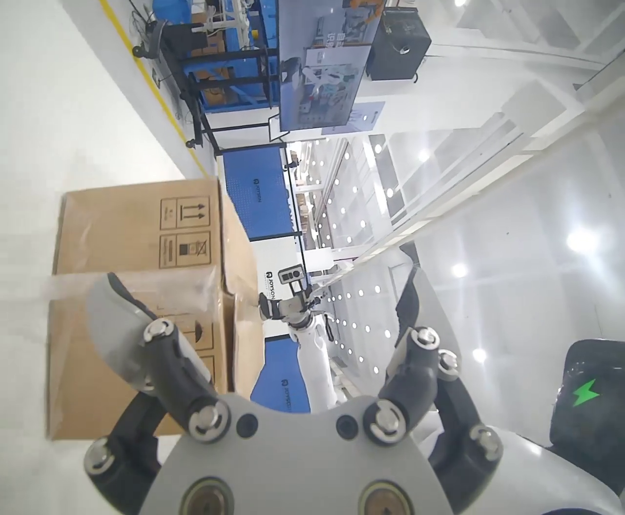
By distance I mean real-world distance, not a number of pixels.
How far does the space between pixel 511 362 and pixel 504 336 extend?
0.463 metres

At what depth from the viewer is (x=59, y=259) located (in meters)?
0.205

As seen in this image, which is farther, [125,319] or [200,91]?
[200,91]

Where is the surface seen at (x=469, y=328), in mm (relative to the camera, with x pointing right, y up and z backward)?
(3633, -1427, -4837)

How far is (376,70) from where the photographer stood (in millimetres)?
2780

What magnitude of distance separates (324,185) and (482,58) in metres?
3.799

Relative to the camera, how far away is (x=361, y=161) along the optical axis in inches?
220.73

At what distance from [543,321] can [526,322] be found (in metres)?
0.271

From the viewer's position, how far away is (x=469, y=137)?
3.945 metres

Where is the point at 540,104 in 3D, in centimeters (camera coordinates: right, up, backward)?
(364.3, 237.1, -314.1)

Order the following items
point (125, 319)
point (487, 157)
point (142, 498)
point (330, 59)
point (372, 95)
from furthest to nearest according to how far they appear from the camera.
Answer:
point (487, 157) > point (372, 95) > point (330, 59) > point (125, 319) > point (142, 498)

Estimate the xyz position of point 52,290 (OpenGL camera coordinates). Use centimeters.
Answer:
(-22.4, -2.6, -19.9)

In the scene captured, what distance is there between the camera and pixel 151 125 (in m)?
1.701

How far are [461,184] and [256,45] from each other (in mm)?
4113

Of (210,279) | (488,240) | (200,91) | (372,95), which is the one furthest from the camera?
(488,240)

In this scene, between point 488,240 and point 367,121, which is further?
point 488,240

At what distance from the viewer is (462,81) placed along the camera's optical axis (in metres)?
2.986

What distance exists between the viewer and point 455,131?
413.3 cm

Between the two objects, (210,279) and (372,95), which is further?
(372,95)

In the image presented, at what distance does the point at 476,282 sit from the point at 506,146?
2590mm

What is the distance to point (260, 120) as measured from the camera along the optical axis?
3.055 meters

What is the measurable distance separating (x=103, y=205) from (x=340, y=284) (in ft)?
28.027

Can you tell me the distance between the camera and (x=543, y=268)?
12.001 ft
